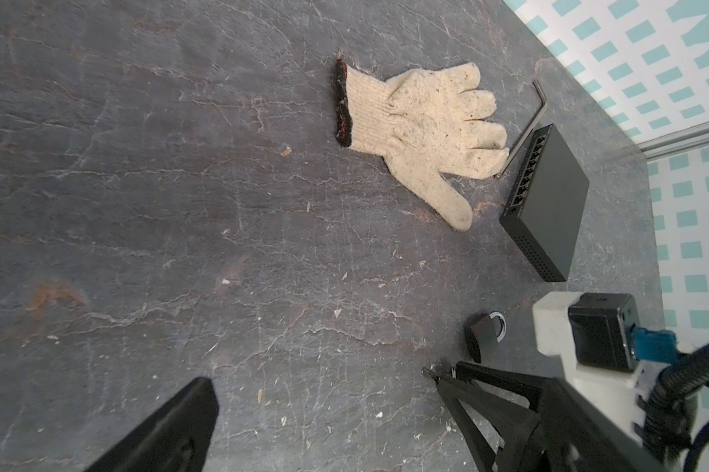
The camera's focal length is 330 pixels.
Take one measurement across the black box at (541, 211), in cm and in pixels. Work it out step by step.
True size ≈ 16.4 cm
Opposite edges: (530, 262), (560, 134)
Size in pixels = √((560 - 530)² + (262 - 134)²) = 131 px
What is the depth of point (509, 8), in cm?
45.6
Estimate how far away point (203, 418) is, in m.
0.094
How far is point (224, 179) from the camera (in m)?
0.204
